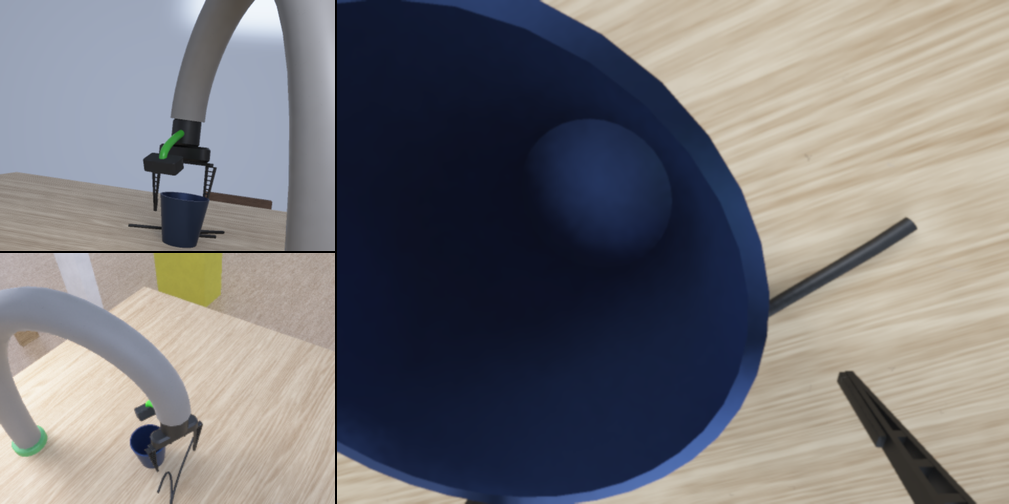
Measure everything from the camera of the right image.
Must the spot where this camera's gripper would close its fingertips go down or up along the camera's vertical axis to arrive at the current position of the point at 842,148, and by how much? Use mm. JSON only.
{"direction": "up", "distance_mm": 81}

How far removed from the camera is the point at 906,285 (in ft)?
0.446

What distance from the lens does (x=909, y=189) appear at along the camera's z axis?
0.395 feet

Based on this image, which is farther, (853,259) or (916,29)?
(853,259)

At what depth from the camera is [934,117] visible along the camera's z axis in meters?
0.111

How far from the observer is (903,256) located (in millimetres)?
131

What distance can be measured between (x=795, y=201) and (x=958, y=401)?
0.137 metres

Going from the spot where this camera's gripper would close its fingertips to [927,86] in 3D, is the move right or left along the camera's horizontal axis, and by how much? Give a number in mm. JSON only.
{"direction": "right", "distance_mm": 73}

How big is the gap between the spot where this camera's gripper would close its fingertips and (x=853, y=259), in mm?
73

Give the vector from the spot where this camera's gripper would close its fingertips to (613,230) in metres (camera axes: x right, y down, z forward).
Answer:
(-0.033, -0.053, 0.009)

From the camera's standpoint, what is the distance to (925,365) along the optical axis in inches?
5.99

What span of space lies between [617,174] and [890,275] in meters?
0.116

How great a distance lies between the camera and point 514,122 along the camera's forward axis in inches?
3.55

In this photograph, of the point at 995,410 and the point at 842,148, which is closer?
the point at 842,148

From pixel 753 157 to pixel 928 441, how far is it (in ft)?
0.587

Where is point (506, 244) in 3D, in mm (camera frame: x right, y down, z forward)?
(-56, -3, 111)

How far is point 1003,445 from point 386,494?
0.353 metres

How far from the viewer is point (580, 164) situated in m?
0.115

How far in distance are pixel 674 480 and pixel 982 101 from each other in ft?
0.733

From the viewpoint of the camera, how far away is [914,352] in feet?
0.490

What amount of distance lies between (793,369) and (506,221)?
0.139 metres

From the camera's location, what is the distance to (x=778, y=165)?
0.118 meters

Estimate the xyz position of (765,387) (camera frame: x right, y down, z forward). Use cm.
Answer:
(4.5, 6.6, 16.0)

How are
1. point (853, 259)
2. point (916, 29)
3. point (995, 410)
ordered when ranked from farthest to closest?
point (995, 410) → point (853, 259) → point (916, 29)

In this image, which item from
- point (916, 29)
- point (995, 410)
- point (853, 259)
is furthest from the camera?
point (995, 410)

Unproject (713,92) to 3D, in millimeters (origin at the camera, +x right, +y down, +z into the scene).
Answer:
(13, -53, 109)
